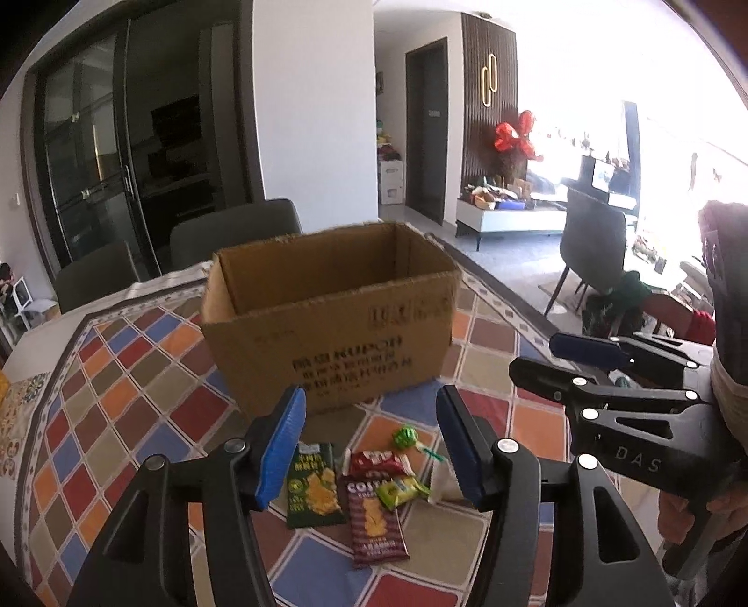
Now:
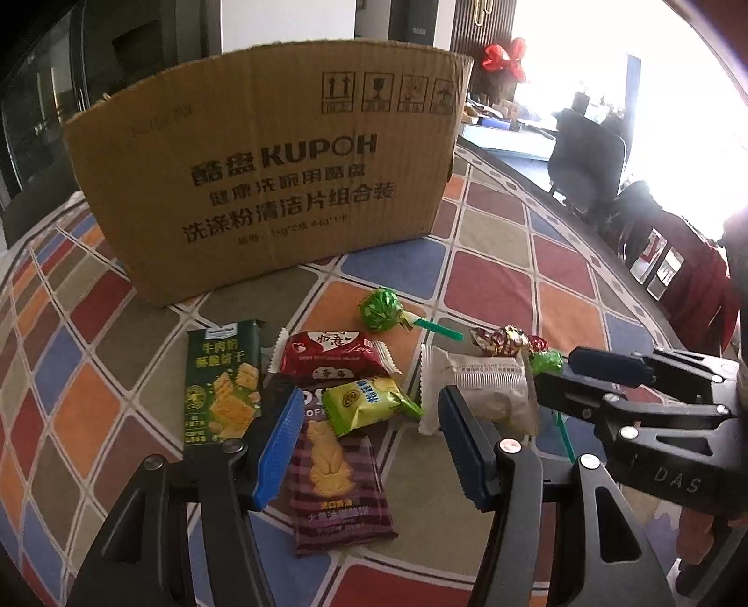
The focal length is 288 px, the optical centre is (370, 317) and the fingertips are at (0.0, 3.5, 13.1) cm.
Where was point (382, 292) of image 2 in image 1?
[405, 429]
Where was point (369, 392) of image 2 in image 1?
[401, 486]
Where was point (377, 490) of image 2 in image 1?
[399, 533]
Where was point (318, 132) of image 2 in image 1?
[367, 339]
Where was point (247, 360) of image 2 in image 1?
[327, 466]
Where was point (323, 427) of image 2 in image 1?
[371, 502]
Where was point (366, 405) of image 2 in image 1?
[401, 493]
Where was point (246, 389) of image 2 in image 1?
[328, 482]
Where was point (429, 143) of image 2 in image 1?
[434, 332]
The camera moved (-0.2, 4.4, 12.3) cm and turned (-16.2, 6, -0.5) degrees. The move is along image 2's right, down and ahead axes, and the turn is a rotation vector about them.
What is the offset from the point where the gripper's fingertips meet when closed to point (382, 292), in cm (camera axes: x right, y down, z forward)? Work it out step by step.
Match in image 1: (405, 429)
Lens distortion: too large to triangulate
Depth by eye: about 16.0 cm
Right of the camera = (x - centre x) * depth / focal length = (382 - 370) * 16.0 / 288 = 0.7 cm
Down from the camera = (y - centre y) * depth / focal length = (292 - 317) * 16.0 / 288 = -1.4 cm
Offset = (right, down, depth) - fingertips = (0.7, -1.4, 16.0) - (0.0, 3.5, 13.1) = (0.7, -4.9, 2.9) cm
Between the fingers? no
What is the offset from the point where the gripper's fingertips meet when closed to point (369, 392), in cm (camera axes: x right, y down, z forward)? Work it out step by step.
Match in image 1: (401, 486)
Lens distortion: too large to triangulate
Depth by eye: about 12.9 cm
Right of the camera = (x - centre x) * depth / focal length = (369 - 370) * 12.9 / 288 = 0.0 cm
Down from the camera = (y - centre y) * depth / focal length = (392 - 317) * 12.9 / 288 = 3.4 cm
Offset = (right, down, depth) - fingertips = (0.0, 3.4, 12.9) - (0.0, 3.5, 13.1) = (0.0, -0.1, -0.2) cm
Between the fingers? yes
